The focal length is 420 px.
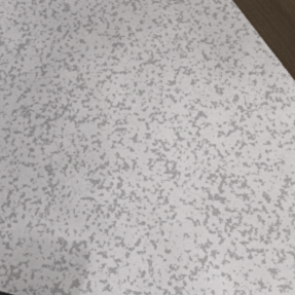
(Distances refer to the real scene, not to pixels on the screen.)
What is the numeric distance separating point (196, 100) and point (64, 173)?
9.8 centimetres

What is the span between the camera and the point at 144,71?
0.287m

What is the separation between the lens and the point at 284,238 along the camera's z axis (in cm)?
24.3

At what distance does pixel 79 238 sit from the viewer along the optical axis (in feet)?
0.780

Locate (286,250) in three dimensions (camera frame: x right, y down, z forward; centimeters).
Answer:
(7.6, 5.7, 24.1)

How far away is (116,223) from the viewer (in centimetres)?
24.2

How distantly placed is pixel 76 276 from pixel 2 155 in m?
0.088

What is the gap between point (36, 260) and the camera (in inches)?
9.11

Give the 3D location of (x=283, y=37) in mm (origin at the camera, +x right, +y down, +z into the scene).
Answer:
(169, -137, 551)

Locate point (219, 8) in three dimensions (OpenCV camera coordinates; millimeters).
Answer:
(51, -99, 311)

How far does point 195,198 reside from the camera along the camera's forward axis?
25.1 cm

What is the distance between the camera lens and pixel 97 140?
264 mm

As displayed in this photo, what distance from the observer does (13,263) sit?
23.0 cm

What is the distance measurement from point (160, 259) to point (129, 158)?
0.207 feet

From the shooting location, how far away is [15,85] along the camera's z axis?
10.97 inches
